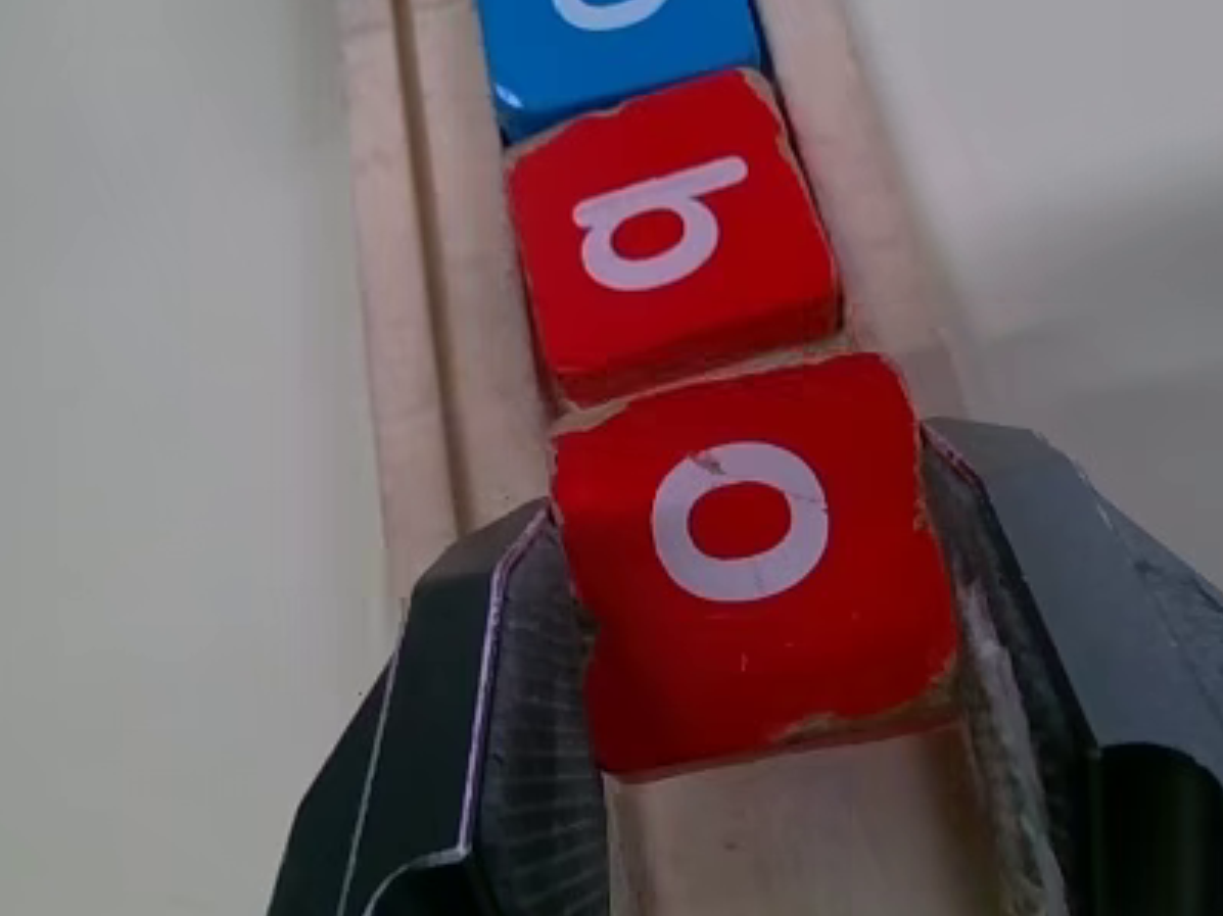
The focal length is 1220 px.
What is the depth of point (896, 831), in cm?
10.5
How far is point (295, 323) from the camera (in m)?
0.13
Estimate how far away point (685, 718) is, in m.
0.09
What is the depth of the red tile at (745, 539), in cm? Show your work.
True size ~ 2.9 cm
Opposite edges: (714, 380), (786, 741)
Apparent size = sqrt((786 - 714)**2 + (741 - 380)**2) = 368 px
Distance = focal length * true size / apparent size = 1220 * 2.9 / 368 = 9.6 cm
